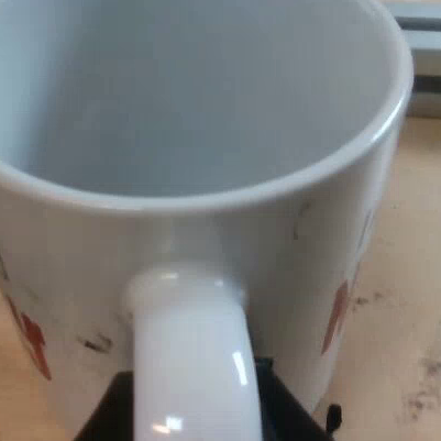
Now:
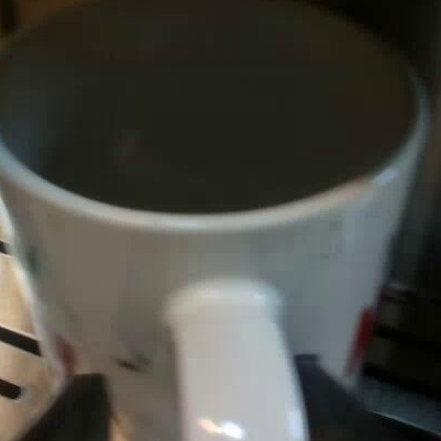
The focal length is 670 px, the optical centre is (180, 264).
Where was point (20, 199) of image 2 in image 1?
moved
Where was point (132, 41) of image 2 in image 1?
out of view
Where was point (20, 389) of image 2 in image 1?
out of view
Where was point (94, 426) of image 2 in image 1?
on the gripper
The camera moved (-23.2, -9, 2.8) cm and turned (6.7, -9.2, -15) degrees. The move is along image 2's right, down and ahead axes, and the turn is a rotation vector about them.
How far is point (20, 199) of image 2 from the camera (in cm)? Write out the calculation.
In image 1: it moved, so can't triangulate
Estimated depth ≈ 14.2 cm
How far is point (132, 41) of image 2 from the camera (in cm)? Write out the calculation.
In image 1: out of view, so can't triangulate
Estimated depth ≈ 19.7 cm
